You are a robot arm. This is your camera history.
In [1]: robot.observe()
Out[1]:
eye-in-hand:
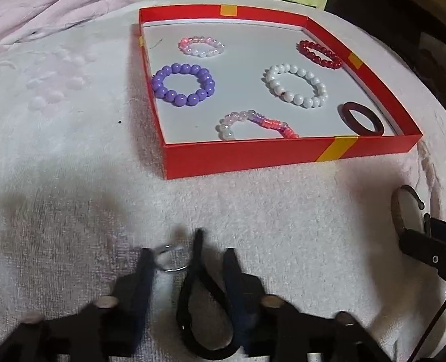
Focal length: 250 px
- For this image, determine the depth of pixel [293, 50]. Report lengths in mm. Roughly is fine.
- 282mm
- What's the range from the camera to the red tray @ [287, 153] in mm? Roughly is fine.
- 160mm
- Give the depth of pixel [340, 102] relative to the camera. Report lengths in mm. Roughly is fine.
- 235mm
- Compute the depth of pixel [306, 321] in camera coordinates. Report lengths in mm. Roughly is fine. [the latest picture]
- 71mm
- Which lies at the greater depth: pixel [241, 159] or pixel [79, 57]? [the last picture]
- pixel [79, 57]
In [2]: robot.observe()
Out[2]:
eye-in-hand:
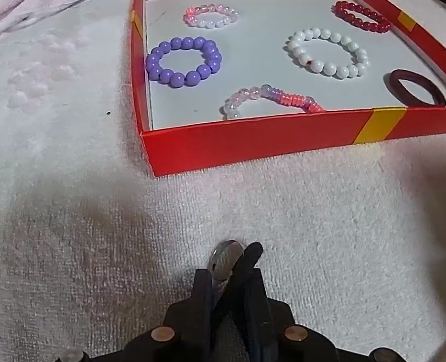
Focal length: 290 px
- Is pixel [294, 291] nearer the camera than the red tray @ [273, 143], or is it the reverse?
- pixel [294, 291]
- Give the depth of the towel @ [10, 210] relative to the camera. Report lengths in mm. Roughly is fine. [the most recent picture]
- 136mm
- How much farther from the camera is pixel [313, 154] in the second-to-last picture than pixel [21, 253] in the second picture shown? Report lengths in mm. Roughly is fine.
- 49mm
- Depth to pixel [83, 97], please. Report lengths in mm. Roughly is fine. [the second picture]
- 190mm
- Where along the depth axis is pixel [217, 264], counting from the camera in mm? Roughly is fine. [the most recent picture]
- 122mm
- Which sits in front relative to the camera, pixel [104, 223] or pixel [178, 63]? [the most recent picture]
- pixel [104, 223]
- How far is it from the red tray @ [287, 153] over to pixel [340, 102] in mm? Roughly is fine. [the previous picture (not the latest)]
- 130mm
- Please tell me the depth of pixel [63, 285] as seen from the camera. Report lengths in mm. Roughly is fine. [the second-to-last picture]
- 106mm
